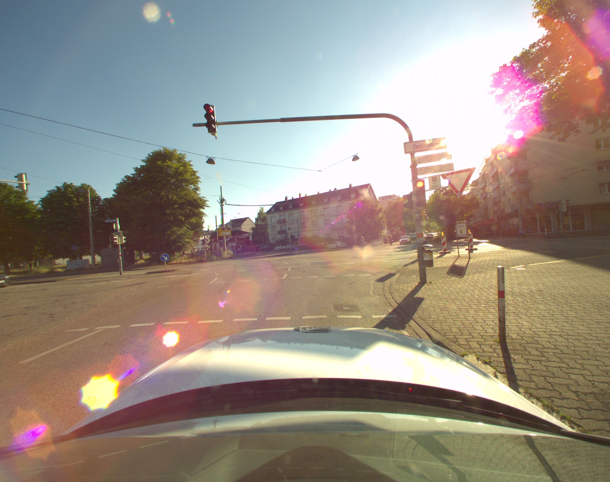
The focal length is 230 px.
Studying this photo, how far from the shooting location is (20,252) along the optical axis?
34.5 meters

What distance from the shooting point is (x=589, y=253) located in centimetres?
939

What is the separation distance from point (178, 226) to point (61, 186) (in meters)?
22.3

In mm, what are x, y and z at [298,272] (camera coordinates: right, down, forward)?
(-522, 1510, 10738)

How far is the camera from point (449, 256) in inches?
484

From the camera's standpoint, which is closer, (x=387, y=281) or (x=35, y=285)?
(x=387, y=281)

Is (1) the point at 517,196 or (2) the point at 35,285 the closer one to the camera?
(2) the point at 35,285

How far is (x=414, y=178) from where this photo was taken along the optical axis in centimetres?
709

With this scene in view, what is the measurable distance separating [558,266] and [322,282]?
7.52 meters

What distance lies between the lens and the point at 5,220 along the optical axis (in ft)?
110

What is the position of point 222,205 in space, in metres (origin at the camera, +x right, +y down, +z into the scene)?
(-12.69, -4.84, 33.17)

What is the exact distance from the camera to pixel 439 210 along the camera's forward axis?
1559 inches

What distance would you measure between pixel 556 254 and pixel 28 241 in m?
58.9

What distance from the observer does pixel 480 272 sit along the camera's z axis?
7.47 metres

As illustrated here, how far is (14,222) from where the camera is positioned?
3428cm

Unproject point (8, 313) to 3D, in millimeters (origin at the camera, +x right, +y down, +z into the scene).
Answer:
(-9517, 2290, 7213)

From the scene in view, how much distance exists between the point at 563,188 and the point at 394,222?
4947 centimetres

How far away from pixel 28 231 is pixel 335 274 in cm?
5409

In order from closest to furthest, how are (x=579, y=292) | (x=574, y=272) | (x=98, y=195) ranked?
1. (x=579, y=292)
2. (x=574, y=272)
3. (x=98, y=195)

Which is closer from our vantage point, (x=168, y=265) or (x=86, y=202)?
(x=168, y=265)

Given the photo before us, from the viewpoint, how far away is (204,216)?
3420 cm

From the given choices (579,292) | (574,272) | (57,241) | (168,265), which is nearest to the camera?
(579,292)

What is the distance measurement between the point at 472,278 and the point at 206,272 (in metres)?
12.8
